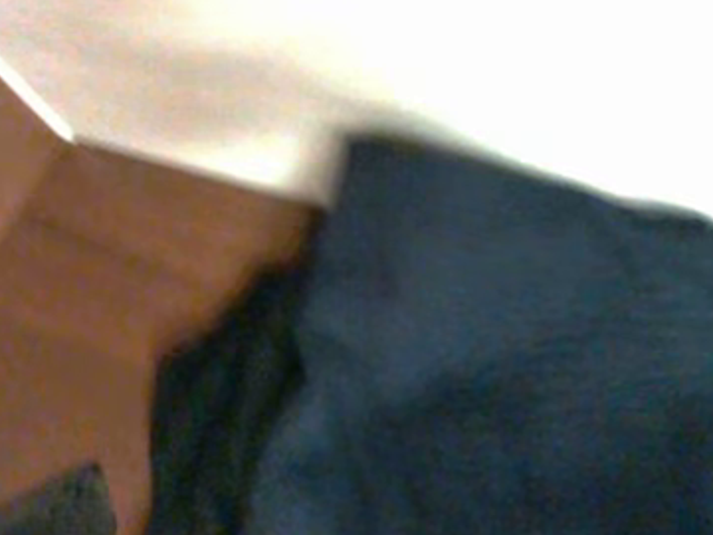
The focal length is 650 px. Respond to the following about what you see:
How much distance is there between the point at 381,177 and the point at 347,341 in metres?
0.091

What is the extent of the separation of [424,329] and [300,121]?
148 mm

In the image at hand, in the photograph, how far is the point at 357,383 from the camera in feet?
1.107

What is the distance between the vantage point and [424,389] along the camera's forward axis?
1.093ft

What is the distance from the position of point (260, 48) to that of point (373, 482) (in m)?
0.229

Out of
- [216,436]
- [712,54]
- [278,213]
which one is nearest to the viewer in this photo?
[712,54]

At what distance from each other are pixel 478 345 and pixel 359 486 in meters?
0.092

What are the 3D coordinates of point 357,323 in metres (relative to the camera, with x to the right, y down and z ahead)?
(0.002, 0.030, 0.341)

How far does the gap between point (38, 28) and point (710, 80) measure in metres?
0.375

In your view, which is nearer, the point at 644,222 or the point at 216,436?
the point at 644,222

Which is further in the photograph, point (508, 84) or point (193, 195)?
point (193, 195)

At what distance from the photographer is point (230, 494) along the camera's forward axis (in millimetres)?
355

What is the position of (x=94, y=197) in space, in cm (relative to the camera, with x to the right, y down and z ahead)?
(-19.7, -5.3, 51.4)

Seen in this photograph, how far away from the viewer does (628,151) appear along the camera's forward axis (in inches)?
11.63

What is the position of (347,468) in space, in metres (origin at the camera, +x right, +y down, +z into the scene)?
(-0.004, 0.101, 0.324)

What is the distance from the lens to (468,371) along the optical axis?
0.326m

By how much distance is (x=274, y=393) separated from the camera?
0.366 meters

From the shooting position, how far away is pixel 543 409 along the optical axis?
31.8 cm

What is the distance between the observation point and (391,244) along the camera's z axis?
34.1cm

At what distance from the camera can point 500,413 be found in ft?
1.060

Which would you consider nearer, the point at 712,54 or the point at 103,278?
the point at 712,54

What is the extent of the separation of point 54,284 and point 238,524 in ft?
0.787

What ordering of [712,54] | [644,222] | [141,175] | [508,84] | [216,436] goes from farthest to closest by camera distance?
[141,175], [216,436], [644,222], [508,84], [712,54]
